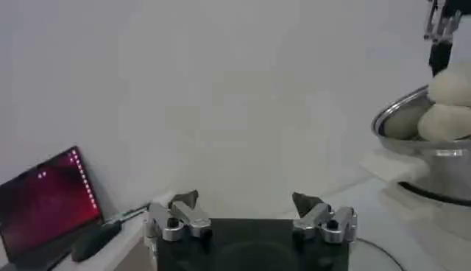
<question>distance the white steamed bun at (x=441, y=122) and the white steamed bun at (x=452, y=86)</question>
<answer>About 109 mm</answer>
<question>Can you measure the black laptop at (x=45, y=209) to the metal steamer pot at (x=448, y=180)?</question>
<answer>About 993 mm</answer>
